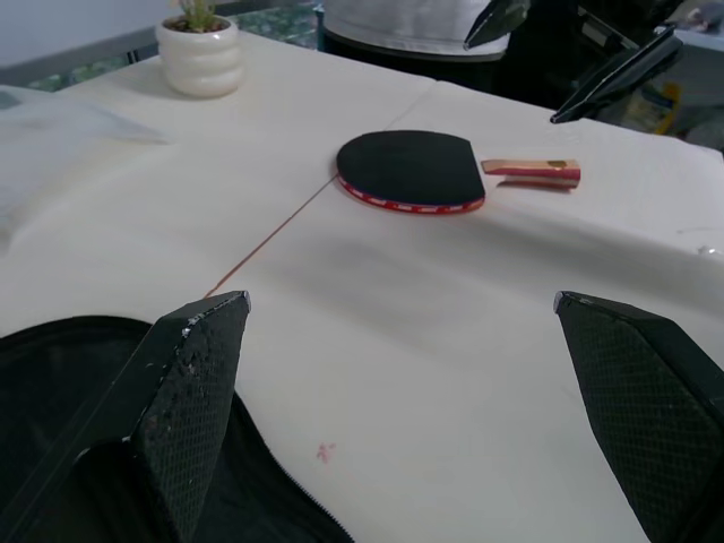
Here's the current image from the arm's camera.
Give me the range from the camera to the spot at pixel (597, 33). Measure in cm. Reply in plain English.
Answer:
The spot at pixel (597, 33) sits 25.6 centimetres from the camera.
distance camera the spot at pixel (27, 348)
Measure in cm. Reply in plain English.
Answer:
The spot at pixel (27, 348) sits 26.8 centimetres from the camera.
Say the depth of the spot at pixel (460, 171). Measure in cm. Reply in plain English.
Answer:
Relative to the camera, the spot at pixel (460, 171) sits at a depth of 45.1 centimetres.
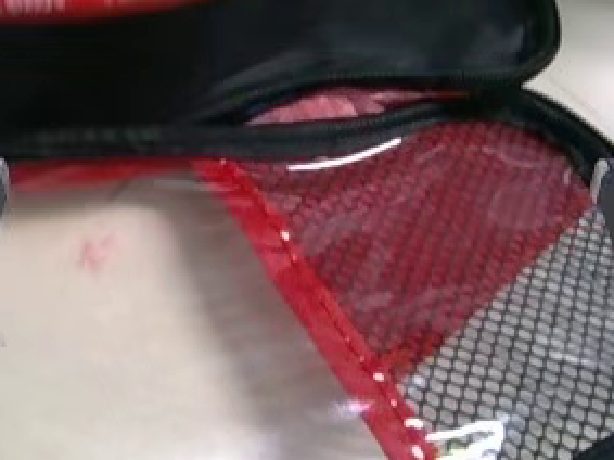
Give me the range from the camera to the case at (398, 22). Measure in cm. Reply in plain English.
Answer:
The case at (398, 22) sits 27.7 centimetres from the camera.
distance camera the spot at pixel (194, 257)
Measure in cm. Reply in plain English.
Answer:
The spot at pixel (194, 257) sits 23.4 centimetres from the camera.
Say the depth of the spot at pixel (415, 103). Measure in cm. Reply in plain English.
Answer:
Relative to the camera, the spot at pixel (415, 103) sits at a depth of 25.9 centimetres.
